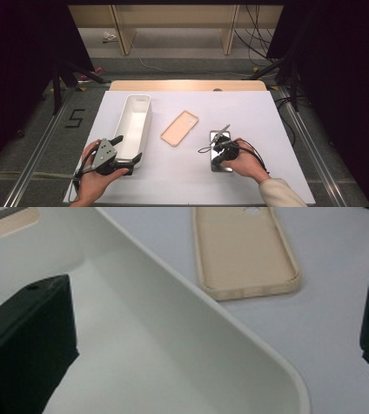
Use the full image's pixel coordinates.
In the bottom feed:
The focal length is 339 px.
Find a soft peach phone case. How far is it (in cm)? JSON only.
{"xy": [242, 243], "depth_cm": 32.7}
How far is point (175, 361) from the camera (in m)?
0.22
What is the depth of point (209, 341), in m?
0.16
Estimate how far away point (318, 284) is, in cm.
27.3
